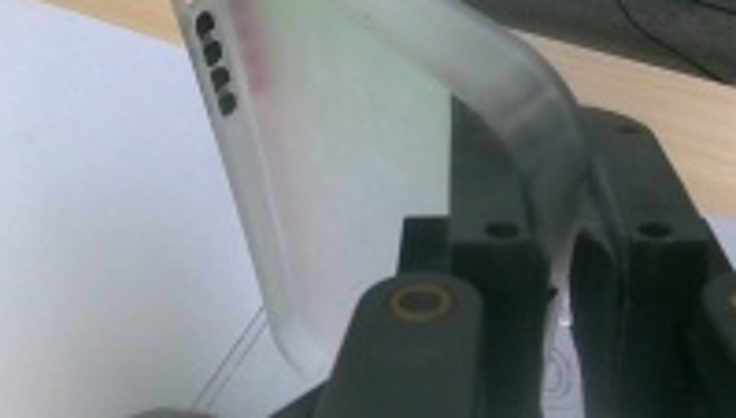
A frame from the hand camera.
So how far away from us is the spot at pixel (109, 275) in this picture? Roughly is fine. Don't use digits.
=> thirteen inches
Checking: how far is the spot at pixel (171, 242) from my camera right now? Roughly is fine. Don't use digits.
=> thirteen inches
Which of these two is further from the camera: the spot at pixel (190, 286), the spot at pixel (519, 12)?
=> the spot at pixel (519, 12)
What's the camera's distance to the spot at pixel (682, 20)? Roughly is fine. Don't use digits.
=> fifty-six inches
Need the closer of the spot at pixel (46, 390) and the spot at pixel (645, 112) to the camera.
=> the spot at pixel (46, 390)
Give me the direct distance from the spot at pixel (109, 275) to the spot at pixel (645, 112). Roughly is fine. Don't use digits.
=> ten inches
